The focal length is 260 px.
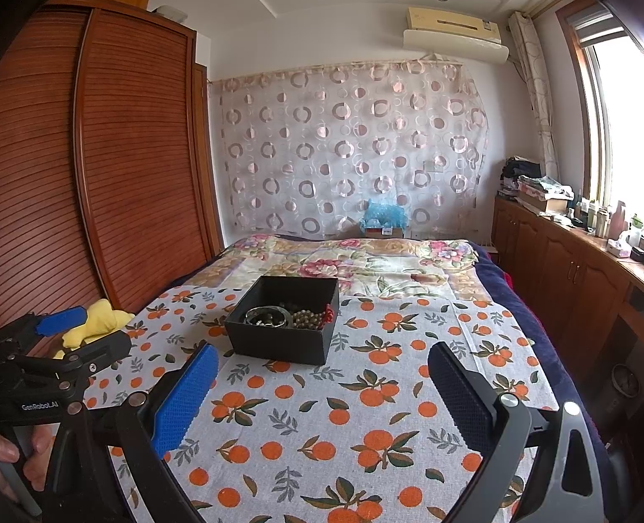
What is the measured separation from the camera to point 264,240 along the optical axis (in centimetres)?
153.9

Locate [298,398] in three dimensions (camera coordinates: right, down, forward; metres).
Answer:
(-0.026, 0.151, 0.258)

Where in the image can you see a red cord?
(330, 313)

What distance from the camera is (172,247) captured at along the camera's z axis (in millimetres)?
1126

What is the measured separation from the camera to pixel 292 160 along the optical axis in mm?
2062

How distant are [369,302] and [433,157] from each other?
1858 millimetres

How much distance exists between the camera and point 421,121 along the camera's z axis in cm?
173.0

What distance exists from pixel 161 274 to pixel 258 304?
0.920m

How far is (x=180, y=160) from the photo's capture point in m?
1.115

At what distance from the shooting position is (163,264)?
3.465 ft

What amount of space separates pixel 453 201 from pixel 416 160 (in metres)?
0.455

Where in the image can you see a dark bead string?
(310, 318)

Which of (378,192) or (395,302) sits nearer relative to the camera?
(395,302)

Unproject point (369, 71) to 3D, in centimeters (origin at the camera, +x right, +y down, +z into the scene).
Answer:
(37.4, -153.9, 164.1)

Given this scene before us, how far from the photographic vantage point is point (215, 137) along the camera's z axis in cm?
207.4

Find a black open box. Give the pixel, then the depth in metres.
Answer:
(278, 341), 0.296 metres

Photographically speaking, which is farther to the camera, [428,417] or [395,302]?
[395,302]

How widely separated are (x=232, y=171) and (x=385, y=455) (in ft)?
7.909

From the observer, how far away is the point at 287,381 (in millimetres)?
281

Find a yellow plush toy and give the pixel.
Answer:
[94, 324]

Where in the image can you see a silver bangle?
[268,316]

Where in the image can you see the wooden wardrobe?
(94, 158)
